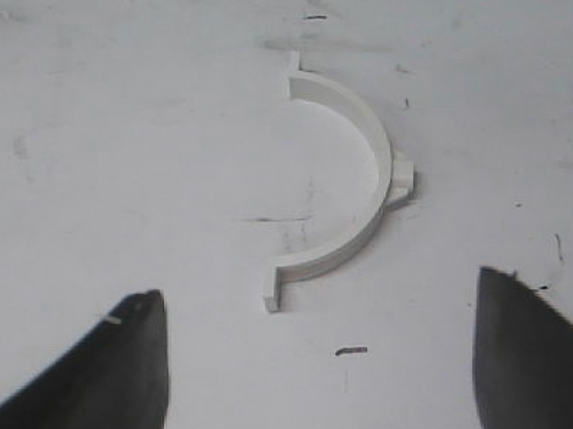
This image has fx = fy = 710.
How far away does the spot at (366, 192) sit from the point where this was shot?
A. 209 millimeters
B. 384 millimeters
B. 384 millimeters
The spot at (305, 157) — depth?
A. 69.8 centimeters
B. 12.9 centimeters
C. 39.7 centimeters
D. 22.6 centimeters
C. 39.7 centimeters
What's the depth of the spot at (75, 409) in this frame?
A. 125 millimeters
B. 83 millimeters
B. 83 millimeters
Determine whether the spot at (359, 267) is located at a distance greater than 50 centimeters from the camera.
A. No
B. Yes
A. No
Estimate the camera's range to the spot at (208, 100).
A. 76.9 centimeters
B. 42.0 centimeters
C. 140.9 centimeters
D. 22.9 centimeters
B. 42.0 centimeters
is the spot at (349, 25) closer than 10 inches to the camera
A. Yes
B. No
B. No
